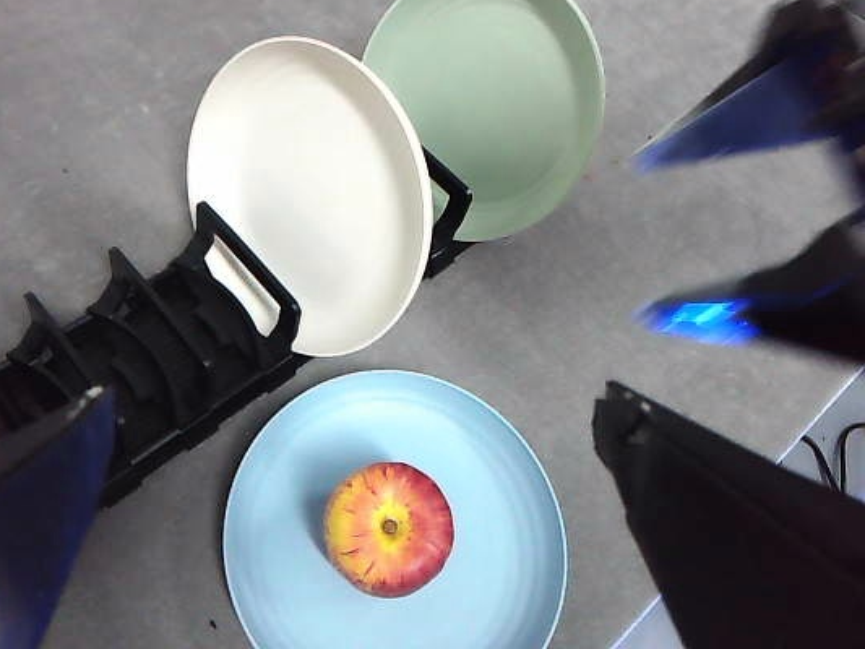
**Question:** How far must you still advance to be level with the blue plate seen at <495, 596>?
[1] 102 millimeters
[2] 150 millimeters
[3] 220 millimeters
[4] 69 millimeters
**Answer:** 3

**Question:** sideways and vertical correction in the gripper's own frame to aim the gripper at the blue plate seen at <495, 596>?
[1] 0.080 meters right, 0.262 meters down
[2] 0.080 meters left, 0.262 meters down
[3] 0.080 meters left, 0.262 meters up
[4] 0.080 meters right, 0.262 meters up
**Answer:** 1

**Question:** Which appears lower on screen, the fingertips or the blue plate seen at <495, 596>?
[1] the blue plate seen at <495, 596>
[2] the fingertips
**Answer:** 1

